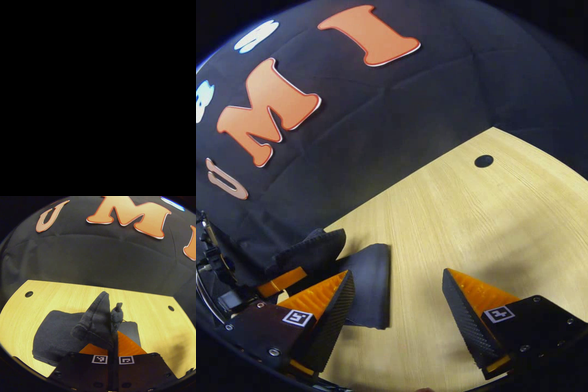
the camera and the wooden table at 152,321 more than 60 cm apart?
No
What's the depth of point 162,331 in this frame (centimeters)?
26.2 cm
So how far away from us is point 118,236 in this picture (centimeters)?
29.4 cm
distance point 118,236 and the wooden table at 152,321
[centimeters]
46.0 cm
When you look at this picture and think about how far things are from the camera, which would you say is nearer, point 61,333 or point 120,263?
Point 61,333
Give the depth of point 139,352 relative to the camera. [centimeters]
6.9 cm
